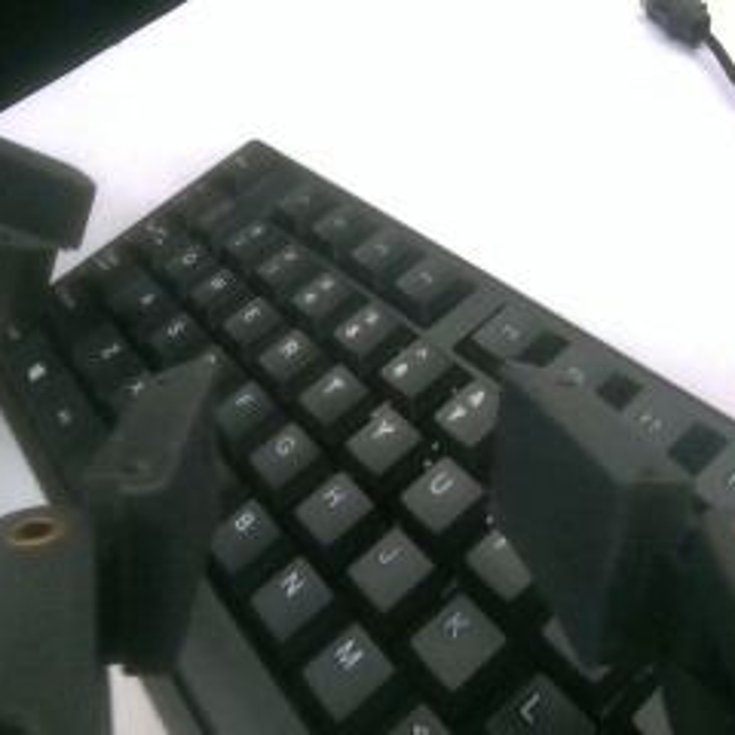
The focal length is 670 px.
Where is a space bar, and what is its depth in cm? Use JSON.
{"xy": [231, 693], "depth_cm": 13.1}
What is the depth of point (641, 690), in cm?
11.1
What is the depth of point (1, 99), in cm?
42.4
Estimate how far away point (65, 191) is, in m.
0.198
